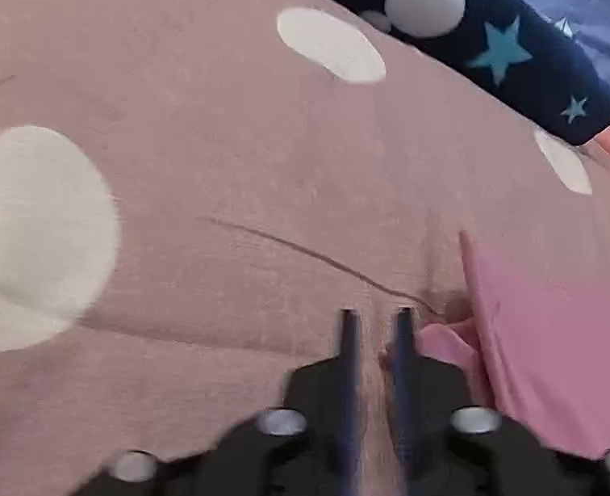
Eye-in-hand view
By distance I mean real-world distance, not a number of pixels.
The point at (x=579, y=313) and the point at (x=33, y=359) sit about two hundred twelve millimetres from each other.
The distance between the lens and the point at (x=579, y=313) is two hundred millimetres.
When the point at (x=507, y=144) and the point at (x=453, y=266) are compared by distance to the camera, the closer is the point at (x=453, y=266).
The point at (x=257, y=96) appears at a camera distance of one hundred eighty-seven millimetres.
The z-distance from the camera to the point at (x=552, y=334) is one hundred seventy-eight millimetres.
